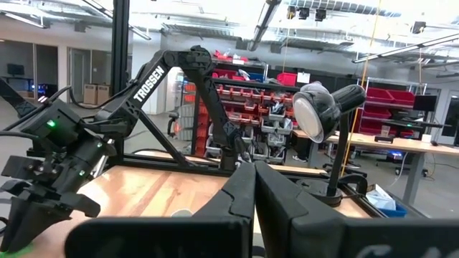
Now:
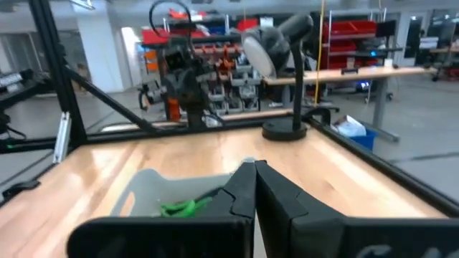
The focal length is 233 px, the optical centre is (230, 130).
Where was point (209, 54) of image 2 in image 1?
[245, 98]
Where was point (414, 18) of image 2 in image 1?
[455, 97]
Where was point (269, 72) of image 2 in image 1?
[316, 133]
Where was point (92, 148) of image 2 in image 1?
[125, 170]
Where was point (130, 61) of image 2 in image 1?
[168, 89]
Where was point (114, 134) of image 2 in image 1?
[148, 160]
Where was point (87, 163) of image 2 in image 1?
[119, 185]
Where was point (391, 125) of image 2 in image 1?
[422, 204]
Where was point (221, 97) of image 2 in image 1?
[249, 140]
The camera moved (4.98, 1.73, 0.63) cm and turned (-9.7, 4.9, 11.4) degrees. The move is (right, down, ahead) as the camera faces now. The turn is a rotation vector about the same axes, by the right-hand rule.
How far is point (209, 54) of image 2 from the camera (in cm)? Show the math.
In image 1: (245, 98)
Lens distortion: small
Corrected for the turn = (245, 98) rotated by (9.7, -4.9, -11.4) degrees = (214, 56)
Shift in x = 214 - 209 = 5 px, too small to triangulate
Estimated depth ~ 219.2 cm
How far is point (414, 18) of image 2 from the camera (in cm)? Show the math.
In image 1: (455, 97)
Lens distortion: small
Corrected for the turn = (455, 97) rotated by (9.7, -4.9, -11.4) degrees = (416, 18)
Shift in x = 416 - 414 = 2 px, too small to triangulate
Estimated depth ~ 455.4 cm
